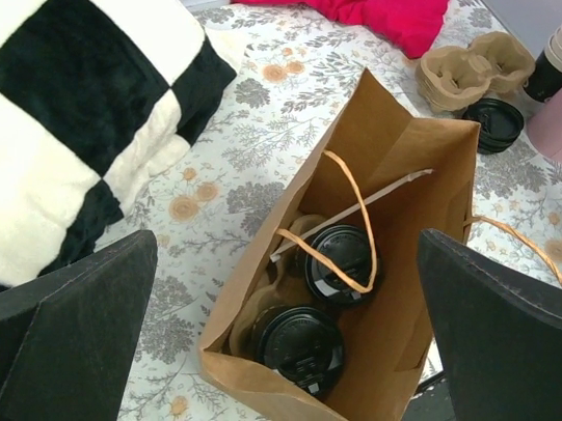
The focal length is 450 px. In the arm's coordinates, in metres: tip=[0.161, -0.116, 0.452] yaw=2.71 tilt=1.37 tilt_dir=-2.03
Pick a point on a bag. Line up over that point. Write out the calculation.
Bag: pixel (390, 145)
Going straight down, the gripper lands at: (240, 367)
Error right in the picture ≈ 0.115 m
Error up in the picture ≈ 0.164 m
Picture right, in the arm's axes = (cos(yaw), sin(yaw)) = (cos(2.71), sin(2.71)) = (-0.908, 0.418)
Picture up, in the arm's axes = (-sin(yaw), cos(yaw)) = (-0.418, -0.908)
Move = error right × picture right + error up × picture up = 0.115 × (-0.908, 0.418) + 0.164 × (-0.418, -0.908) = (-0.173, -0.101) m
Goal = tip + move = (0.161, -0.116) + (-0.173, -0.101) = (-0.012, -0.217) m
Length of the move = √((-0.173)² + (-0.101)²) = 0.200 m
Already lined up (within 0.02 m)? 0.200 ≥ 0.02, so no
